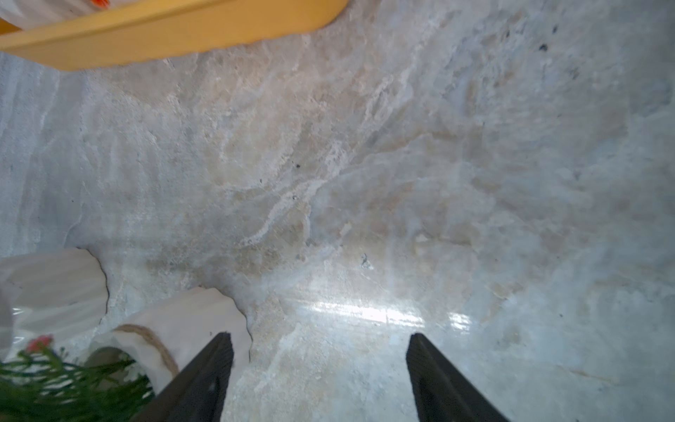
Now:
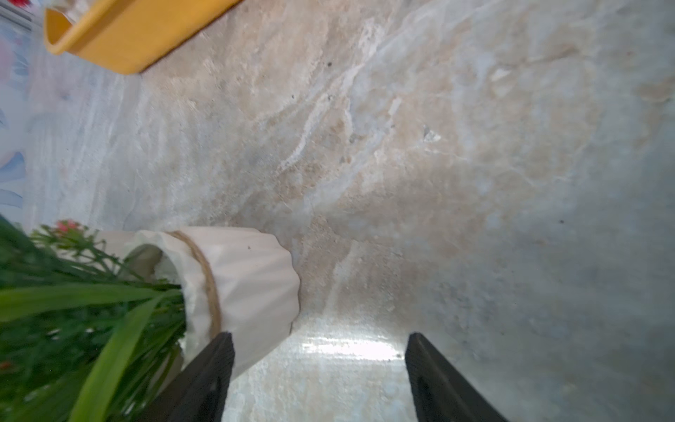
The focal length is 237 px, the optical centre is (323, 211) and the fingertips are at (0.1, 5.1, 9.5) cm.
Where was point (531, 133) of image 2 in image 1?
[430, 289]
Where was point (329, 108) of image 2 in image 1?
[292, 207]
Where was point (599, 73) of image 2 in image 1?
[477, 265]
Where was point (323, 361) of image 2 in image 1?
[264, 400]
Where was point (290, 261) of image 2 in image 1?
[244, 324]
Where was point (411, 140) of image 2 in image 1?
[352, 262]
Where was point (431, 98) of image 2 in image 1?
[372, 235]
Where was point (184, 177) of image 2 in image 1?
[142, 213]
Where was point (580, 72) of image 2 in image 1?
[467, 260]
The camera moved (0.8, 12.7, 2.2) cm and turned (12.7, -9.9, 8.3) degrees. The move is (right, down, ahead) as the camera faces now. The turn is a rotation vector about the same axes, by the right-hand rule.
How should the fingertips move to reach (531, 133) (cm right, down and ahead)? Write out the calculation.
Same point in image 1: (430, 289)
Lens distortion: small
Corrected for the turn = (430, 289) rotated by (-12.7, 9.9, -8.3) degrees = (517, 342)
Parallax in y = 342 − 133 = 209 px
Pixels from centre = 342 − 211 = 131 px
Depth = (focal length × move down − pixels from centre × move ahead) / parallax = (237 × 12.7 − 131 × 2.2) / 209 = (3009.9 − 288.2) / 209 = 2721.7 / 209 = 13.0 cm
Right of the camera ≈ 11.5 cm
Down from the camera ≈ -4.0 cm
Offset = (right, down, depth) − fingertips = (11.5, -4.0, 13.0) − (0.1, 5.1, 9.5) = (11.4, -9.1, 3.5) cm
Is that point where the fingertips would close? no
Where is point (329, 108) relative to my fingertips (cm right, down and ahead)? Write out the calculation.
Same point in image 1: (292, 207)
Lens distortion: small
Corrected for the turn = (292, 207) rotated by (-12.7, 9.9, -8.3) degrees = (337, 262)
Parallax in y = 262 − 108 = 154 px
Pixels from centre = 262 − 211 = 51 px
Depth = (focal length × move down − pixels from centre × move ahead) / parallax = (237 × 12.7 − 51 × 2.2) / 154 = (3009.9 − 112.2) / 154 = 2897.7 / 154 = 18.8 cm
Right of the camera ≈ 0.5 cm
Down from the camera ≈ -7.6 cm
Offset = (right, down, depth) − fingertips = (0.5, -7.6, 18.8) − (0.1, 5.1, 9.5) = (0.4, -12.7, 9.3) cm
Is that point where the fingertips would close? no
